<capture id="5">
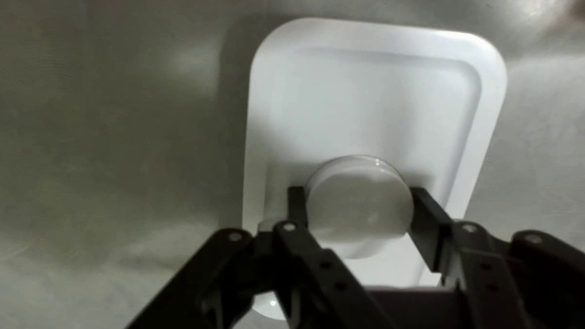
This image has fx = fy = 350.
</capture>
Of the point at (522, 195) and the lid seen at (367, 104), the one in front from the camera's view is the lid seen at (367, 104).
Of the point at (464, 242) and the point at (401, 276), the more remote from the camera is the point at (401, 276).
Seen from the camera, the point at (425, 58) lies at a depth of 154 mm.
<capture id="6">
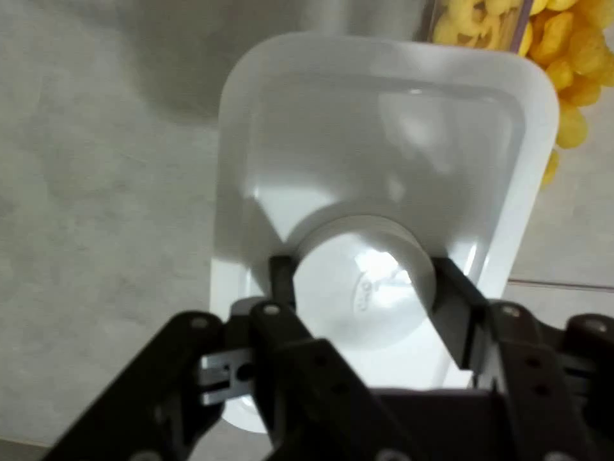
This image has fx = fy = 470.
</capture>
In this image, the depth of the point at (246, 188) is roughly 165 mm.
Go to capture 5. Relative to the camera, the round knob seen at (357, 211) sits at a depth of 164 mm.
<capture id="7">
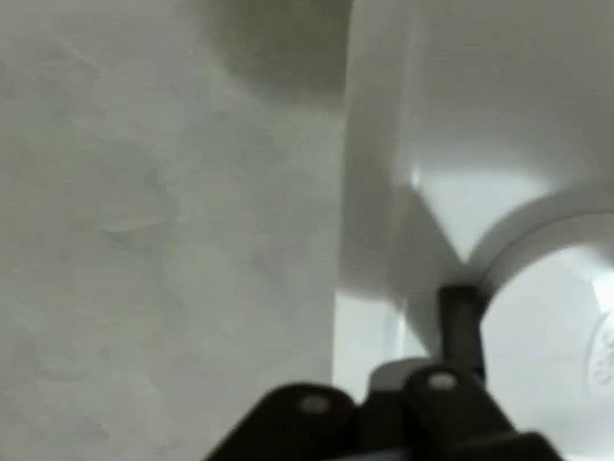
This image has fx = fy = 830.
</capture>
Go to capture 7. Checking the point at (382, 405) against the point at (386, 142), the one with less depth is the point at (382, 405).
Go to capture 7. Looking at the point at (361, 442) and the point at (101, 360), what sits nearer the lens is the point at (361, 442).
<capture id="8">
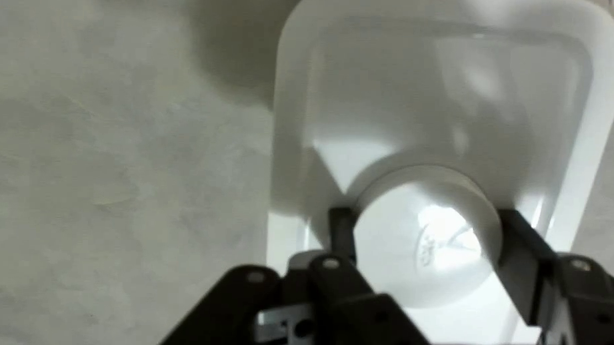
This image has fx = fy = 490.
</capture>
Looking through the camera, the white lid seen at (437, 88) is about 167 mm away.
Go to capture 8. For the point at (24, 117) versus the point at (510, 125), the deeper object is the point at (24, 117).
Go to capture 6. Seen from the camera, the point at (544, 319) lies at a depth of 432 mm.
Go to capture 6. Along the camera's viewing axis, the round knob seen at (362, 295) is 169 mm out.
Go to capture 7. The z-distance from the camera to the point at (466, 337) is 140 mm.
